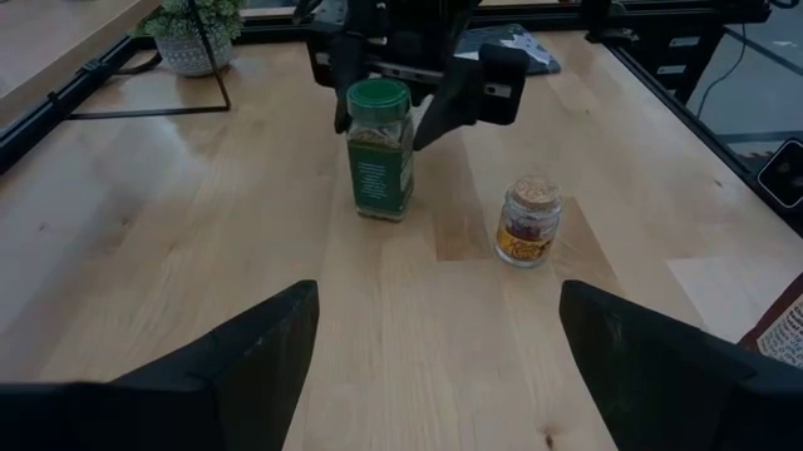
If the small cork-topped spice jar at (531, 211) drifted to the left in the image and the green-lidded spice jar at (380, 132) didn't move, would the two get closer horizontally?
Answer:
Yes
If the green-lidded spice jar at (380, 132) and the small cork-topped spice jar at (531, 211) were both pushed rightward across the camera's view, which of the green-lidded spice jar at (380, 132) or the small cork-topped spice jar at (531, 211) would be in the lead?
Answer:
The small cork-topped spice jar
